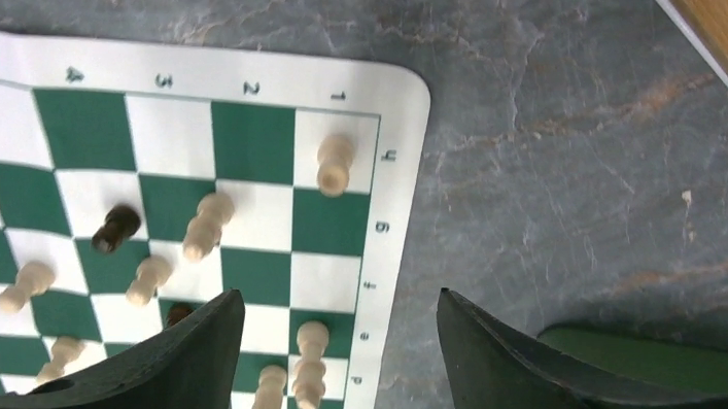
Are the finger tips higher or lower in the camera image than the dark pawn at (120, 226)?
In the camera image, the finger tips appear lower than the dark pawn at (120, 226).
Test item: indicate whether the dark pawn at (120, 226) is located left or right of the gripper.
To reach the dark pawn at (120, 226), the hand has to go left.
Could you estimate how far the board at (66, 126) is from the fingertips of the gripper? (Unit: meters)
From the end effector fingertips to the board it is 0.150 m.
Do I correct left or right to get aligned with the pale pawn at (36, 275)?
With respect to the fingers, the pale pawn at (36, 275) is located on the left.
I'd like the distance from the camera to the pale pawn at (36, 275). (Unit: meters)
Looking through the camera, the pale pawn at (36, 275) is about 0.232 m away.
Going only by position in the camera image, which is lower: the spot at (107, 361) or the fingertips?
In the camera image, the spot at (107, 361) appears lower than the fingertips.
